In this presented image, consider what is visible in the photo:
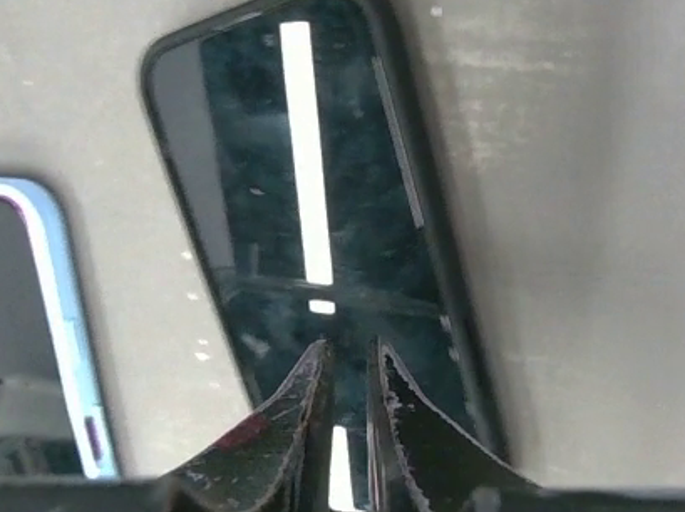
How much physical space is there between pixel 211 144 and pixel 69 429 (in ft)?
0.448

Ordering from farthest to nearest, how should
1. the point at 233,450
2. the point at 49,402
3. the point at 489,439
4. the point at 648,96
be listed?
the point at 49,402 > the point at 489,439 > the point at 648,96 > the point at 233,450

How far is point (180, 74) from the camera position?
0.574 ft

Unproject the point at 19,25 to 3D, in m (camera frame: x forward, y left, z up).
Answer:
(0.207, 0.100, 0.072)

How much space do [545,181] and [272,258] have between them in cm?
7.5

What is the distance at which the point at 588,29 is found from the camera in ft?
0.453

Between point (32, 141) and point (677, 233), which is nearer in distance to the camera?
point (677, 233)

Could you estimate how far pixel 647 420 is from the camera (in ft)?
0.529

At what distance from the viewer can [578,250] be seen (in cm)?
15.5

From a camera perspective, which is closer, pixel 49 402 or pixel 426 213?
pixel 426 213

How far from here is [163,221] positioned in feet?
0.684

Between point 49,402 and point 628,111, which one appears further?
point 49,402

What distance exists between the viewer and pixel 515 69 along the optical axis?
0.147m

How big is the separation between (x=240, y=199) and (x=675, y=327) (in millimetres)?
114

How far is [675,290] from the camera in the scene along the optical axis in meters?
0.148

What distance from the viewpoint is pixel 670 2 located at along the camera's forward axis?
0.130 m

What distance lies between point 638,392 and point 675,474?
25 millimetres

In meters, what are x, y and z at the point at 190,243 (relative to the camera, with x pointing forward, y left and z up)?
(0.193, 0.044, 0.004)

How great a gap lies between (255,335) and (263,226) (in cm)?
3.5

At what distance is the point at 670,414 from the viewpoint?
6.21 inches

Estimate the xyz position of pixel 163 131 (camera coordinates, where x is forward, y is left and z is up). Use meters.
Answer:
(0.183, 0.049, 0.034)

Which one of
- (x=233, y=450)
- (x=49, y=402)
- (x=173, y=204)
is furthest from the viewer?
(x=49, y=402)

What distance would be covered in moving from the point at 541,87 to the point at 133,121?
0.120 metres
